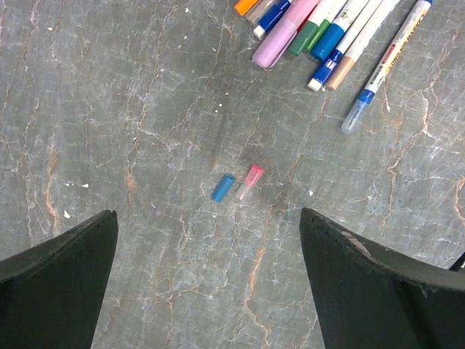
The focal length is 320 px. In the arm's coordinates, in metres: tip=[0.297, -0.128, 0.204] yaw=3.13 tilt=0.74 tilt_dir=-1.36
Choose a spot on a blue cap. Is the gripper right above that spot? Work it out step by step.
Blue cap: pixel (226, 182)
Spot straight below the gripper: (245, 164)
Gap right in the image ≈ -0.019 m
Gap up in the image ≈ -0.018 m
Image right, in the arm's axes = (cos(yaw), sin(yaw)) = (cos(3.13), sin(3.13)) = (-1.000, 0.012)
Image up, in the arm's axes = (-sin(yaw), cos(yaw)) = (-0.012, -1.000)
Move = gap right · image right + gap up · image up = -0.019 · (-1.000, 0.012) + (-0.018) · (-0.012, -1.000) = (0.019, 0.018) m
Goal = tip + move = (0.297, -0.128) + (0.019, 0.018) = (0.316, -0.110) m
Distance to move = √(0.019² + 0.018²) = 0.026 m
Lined up (within 0.02 m)? 0.026 ≥ 0.02, so no
